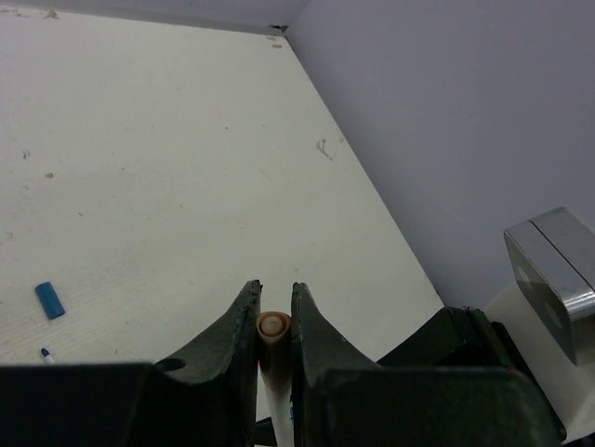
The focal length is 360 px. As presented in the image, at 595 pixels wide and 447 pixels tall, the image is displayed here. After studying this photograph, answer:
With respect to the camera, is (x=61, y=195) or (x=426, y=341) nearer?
(x=426, y=341)

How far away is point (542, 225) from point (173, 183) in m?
0.40

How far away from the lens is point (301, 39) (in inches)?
31.46

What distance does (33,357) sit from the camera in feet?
0.95

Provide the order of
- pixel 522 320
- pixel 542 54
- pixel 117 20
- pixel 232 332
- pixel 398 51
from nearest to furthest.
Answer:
pixel 232 332, pixel 522 320, pixel 117 20, pixel 542 54, pixel 398 51

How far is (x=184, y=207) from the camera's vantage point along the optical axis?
1.426 feet

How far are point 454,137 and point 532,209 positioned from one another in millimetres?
188

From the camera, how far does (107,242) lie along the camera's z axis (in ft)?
1.18

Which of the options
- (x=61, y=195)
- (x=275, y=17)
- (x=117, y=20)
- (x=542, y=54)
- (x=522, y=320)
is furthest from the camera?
(x=275, y=17)

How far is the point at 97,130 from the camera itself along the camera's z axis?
40.2cm

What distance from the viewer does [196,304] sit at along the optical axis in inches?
15.54

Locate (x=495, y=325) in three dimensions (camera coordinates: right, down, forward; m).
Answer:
(0.087, 0.045, 0.162)

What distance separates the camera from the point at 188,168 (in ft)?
1.51

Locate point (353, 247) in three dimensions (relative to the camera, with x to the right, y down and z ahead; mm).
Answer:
(85, 35, 615)

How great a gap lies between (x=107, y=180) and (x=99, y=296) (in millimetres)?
127

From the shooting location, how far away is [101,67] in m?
0.44

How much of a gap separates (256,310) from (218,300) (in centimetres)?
31.9

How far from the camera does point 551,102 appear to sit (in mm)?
572

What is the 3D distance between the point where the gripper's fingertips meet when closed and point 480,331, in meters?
0.09

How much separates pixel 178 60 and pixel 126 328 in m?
0.39

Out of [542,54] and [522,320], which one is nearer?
[522,320]

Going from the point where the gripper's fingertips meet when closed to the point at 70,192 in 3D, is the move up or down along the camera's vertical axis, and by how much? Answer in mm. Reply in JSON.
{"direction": "up", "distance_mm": 58}

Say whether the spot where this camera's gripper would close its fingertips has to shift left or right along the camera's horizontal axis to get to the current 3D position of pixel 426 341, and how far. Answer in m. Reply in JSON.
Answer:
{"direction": "right", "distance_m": 0.064}

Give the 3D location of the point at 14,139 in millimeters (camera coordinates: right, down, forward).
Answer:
(-277, -84, 344)

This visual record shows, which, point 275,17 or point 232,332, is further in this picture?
point 275,17

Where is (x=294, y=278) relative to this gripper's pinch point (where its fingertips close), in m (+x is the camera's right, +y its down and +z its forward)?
(-0.004, 0.048, 0.353)

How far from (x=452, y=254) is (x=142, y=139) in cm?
60.8
